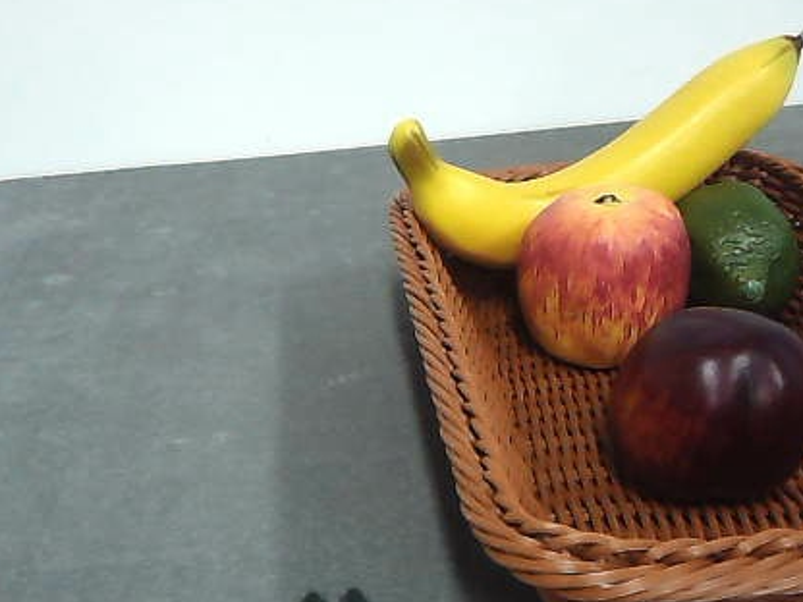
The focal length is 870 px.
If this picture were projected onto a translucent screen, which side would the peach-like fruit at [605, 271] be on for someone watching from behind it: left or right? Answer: left
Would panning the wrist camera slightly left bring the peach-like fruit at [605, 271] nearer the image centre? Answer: no
